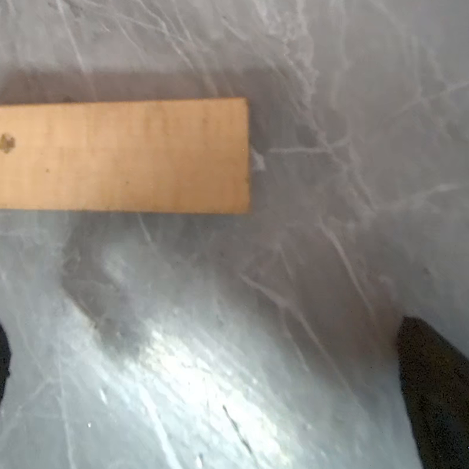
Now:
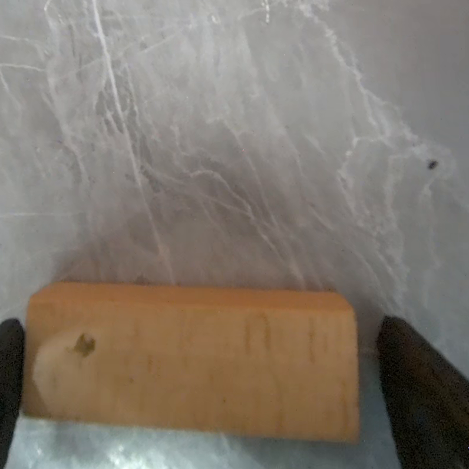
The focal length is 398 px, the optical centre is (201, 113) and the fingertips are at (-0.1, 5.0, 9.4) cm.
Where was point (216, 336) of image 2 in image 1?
[118, 128]
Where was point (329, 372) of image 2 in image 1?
[221, 154]
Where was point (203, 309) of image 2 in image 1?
[108, 106]
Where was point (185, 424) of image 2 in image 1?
[95, 205]
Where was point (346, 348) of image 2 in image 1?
[237, 131]
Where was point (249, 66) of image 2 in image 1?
out of view
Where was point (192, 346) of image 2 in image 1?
[98, 138]
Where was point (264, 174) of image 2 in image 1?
out of view
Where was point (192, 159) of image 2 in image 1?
out of view
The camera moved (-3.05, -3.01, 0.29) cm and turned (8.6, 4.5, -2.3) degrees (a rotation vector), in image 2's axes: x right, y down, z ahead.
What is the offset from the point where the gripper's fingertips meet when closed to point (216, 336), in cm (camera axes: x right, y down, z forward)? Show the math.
Same point in image 1: (118, 128)
Lens distortion: small, but non-square pixels can throw off triangulation
Depth by eye ~ 9.1 cm
Right of the camera ~ 0.4 cm
Down from the camera ~ 4.8 cm
Offset = (right, down, depth) - fingertips = (0.4, 4.8, 9.1) - (-0.1, 5.0, 9.4) = (0.5, -0.2, -0.3) cm
Between the fingers? yes
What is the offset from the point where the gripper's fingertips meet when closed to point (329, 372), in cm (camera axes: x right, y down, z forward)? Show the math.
Same point in image 1: (221, 154)
Lens distortion: small
Corrected for the turn = (221, 154) rotated by (-8.6, -4.5, 2.3) degrees = (187, 216)
Disparity in y = 216 - 372 = -156 px
Pixels from centre = 216 - 113 = 103 px
Depth = (focal length * move down - pixels from centre * move ahead) / disparity = (398 * (-3.01) - 103 * 0.29) / (-156) = (-1197.98 - 29.87) / (-156) = -1227.85 / (-156) = 7.9 cm
Right of the camera ~ 2.5 cm
Down from the camera ~ 4.8 cm
Offset = (right, down, depth) - fingertips = (2.5, 4.8, 7.9) - (-0.1, 5.0, 9.4) = (2.6, -0.2, -1.5) cm
Between the fingers? maybe
